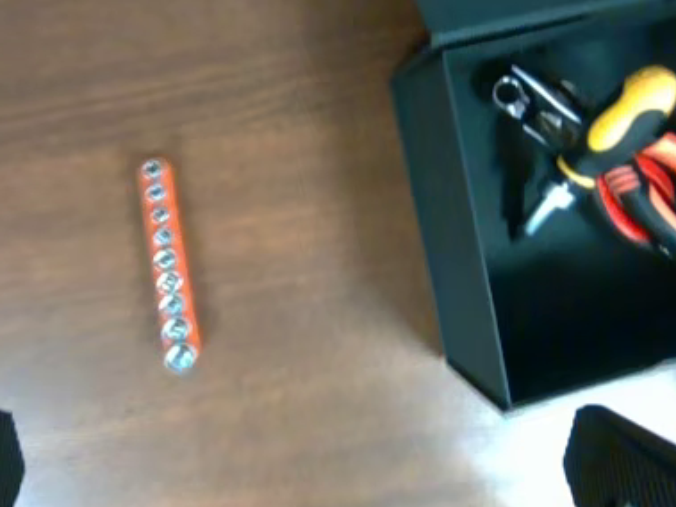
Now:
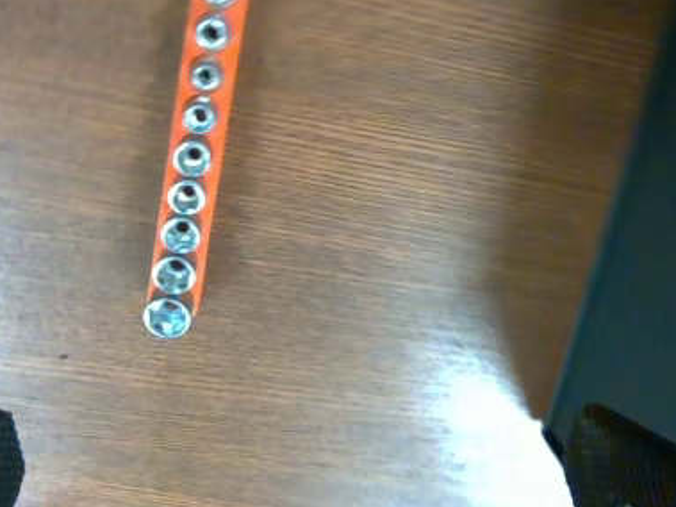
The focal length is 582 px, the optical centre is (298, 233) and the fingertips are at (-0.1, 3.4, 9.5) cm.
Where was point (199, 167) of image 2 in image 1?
[172, 263]
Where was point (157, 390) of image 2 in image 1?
[191, 417]
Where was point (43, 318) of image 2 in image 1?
[106, 393]
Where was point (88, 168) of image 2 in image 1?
[110, 289]
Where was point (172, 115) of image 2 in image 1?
[147, 240]
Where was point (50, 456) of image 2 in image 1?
[137, 490]
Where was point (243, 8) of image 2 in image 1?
[169, 174]
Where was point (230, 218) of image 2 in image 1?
[202, 289]
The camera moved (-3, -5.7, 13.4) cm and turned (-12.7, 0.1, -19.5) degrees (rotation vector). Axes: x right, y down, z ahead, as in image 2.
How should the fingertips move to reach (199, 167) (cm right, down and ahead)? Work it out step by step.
Match in image 1: (172, 263)
Lens distortion: small
Without the rotation = (172, 263) rotated by (12.7, -0.1, 19.5) degrees = (188, 90)
Shift in y = 90 - 167 = -77 px
Pixels from centre = 90 - 233 = -143 px
Depth = (focal length * move down - pixels from centre * move ahead) / shift = (582 * (-5.7) - (-143) * 13.4) / (-77) = (-3317.4 - (-1916.2)) / (-77) = -1401.2 / (-77) = 18.2 cm
Right of the camera = (x - centre x) * depth / focal length = (199 - 298) * 18.2 / 582 = -3.1 cm
Down from the camera = (y - centre y) * depth / focal length = (167 - 233) * 18.2 / 582 = -2.1 cm
From the fingertips = (right, down, depth) - fingertips = (-3.1, -2.1, 18.2) - (-0.1, 3.4, 9.5) = (-3.0, -5.5, 8.7) cm
If I closed now, would that point be between the fingertips? no
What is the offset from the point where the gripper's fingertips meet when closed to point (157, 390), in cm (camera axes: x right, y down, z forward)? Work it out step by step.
Match in image 1: (191, 417)
Lens distortion: small
Without the rotation = (191, 417) rotated by (12.7, -0.1, 19.5) degrees = (162, 241)
Shift in y = 241 - 390 = -149 px
Pixels from centre = 241 - 233 = 8 px
Depth = (focal length * move down - pixels from centre * move ahead) / shift = (582 * (-5.7) - 8 * 13.4) / (-149) = (-3317.4 - 107.2) / (-149) = -3424.6 / (-149) = 23.0 cm
Right of the camera = (x - centre x) * depth / focal length = (157 - 298) * 23.0 / 582 = -5.6 cm
Down from the camera = (y - centre y) * depth / focal length = (390 - 233) * 23.0 / 582 = 6.2 cm
From the fingertips = (right, down, depth) - fingertips = (-5.6, 6.2, 23.0) - (-0.1, 3.4, 9.5) = (-5.5, 2.8, 13.5) cm
If I closed now, would that point be between the fingertips? no
